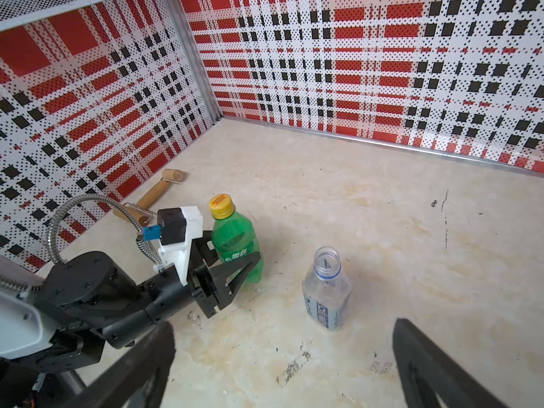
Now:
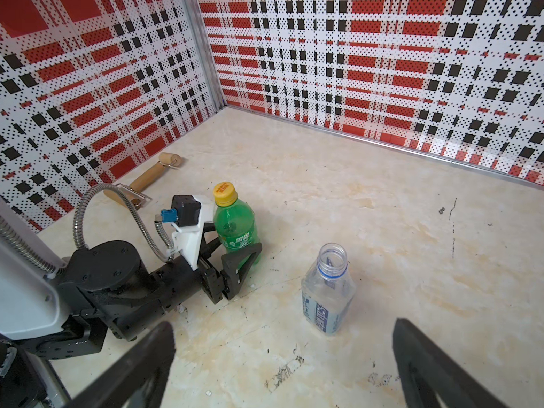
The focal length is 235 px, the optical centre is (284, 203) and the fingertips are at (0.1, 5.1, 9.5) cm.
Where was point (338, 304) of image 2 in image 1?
[336, 301]
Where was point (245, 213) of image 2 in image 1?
[242, 224]
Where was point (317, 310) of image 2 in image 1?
[318, 309]
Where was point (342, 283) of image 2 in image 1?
[340, 281]
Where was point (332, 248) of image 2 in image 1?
[326, 251]
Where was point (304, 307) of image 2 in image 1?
[307, 306]
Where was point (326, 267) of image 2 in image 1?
[321, 269]
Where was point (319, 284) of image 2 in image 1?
[318, 285]
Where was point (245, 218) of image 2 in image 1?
[242, 229]
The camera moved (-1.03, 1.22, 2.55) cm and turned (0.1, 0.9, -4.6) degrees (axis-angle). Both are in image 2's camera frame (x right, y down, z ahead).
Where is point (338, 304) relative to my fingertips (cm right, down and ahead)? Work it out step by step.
Match in image 1: (336, 301)
Lens distortion: small
Without the rotation = (336, 301) rotated by (-0.1, -0.9, 4.6) degrees = (324, 305)
Disparity in x = 324 − 338 = -14 px
Pixels from centre = 324 − 284 = 40 px
Depth = (focal length × move right − pixels from centre × move ahead) / disparity = (235 × (-1.03) − 40 × 2.55) / (-14) = (-242.05 − 102) / (-14) = -344.05 / (-14) = 24.6 cm
Right of the camera ≈ 5.7 cm
Down from the camera ≈ 9.8 cm
From the fingertips = (right, down, depth) − fingertips = (5.7, 9.8, 24.6) − (0.1, 5.1, 9.5) = (5.6, 4.7, 15.1) cm
If I closed now, would that point be between the fingertips? no
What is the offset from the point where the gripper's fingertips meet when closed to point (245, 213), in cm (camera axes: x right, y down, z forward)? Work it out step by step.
Match in image 1: (242, 224)
Lens distortion: small
Without the rotation = (242, 224) rotated by (-0.1, -0.9, 4.6) degrees = (237, 221)
Disparity in x = 237 − 245 = -8 px, too small to triangulate
Depth by eye ≈ 35.3 cm
Right of the camera = (x − centre x) × depth / focal length = (245 − 284) × 35.3 / 235 = -5.9 cm
Down from the camera = (y − centre y) × depth / focal length = (213 − 203) × 35.3 / 235 = 1.5 cm
From the fingertips = (right, down, depth) − fingertips = (-5.9, 1.5, 35.3) − (0.1, 5.1, 9.5) = (-6.0, -3.6, 25.8) cm
If I closed now, would that point be between the fingertips? no
